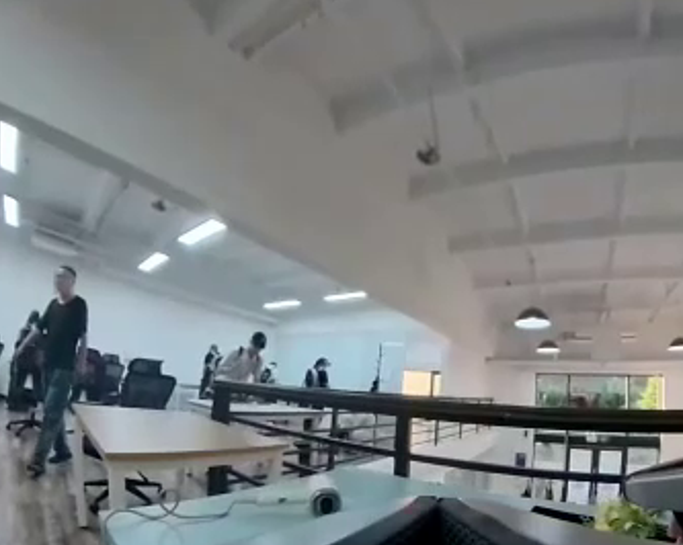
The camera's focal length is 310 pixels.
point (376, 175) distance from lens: 3.74 metres.
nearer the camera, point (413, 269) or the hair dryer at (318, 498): The hair dryer at (318, 498).
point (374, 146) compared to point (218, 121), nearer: Point (218, 121).
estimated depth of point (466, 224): 4.82 metres.
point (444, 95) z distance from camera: 2.58 metres.
